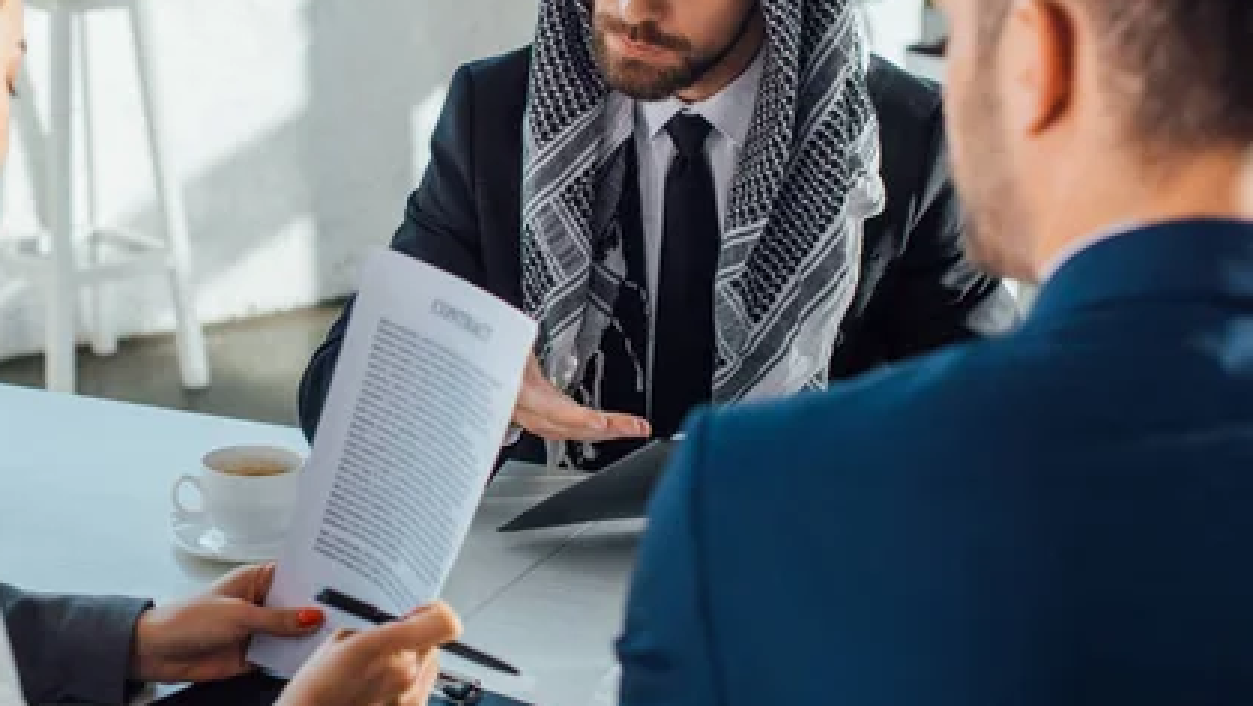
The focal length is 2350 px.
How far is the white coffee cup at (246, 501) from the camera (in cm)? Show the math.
Opposite edges: (172, 496), (295, 496)
Actual size across the view ≈ 9.8 cm
Apparent size = 295 − 172 = 123 px
Depth = focal length × actual size ÷ apparent size = 2350 × 9.8 ÷ 123 = 187.2 cm
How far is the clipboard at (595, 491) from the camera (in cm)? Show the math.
Opposite edges: (502, 532), (675, 440)
Actual size across the view ≈ 16.3 cm
Apparent size = √((675 − 502)² + (532 − 440)²) = 196 px
Depth = focal length × actual size ÷ apparent size = 2350 × 16.3 ÷ 196 = 195.4 cm
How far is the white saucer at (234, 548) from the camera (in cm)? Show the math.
Opposite edges: (173, 538), (281, 551)
Actual size across the view ≈ 8.7 cm
Apparent size = √((281 − 173)² + (551 − 538)²) = 109 px
Depth = focal length × actual size ÷ apparent size = 2350 × 8.7 ÷ 109 = 187.6 cm
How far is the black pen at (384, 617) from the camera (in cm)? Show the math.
Opposite edges: (318, 592), (520, 676)
Actual size across the view ≈ 15.3 cm
Apparent size = √((520 − 318)² + (676 − 592)²) = 219 px
Depth = focal length × actual size ÷ apparent size = 2350 × 15.3 ÷ 219 = 164.2 cm
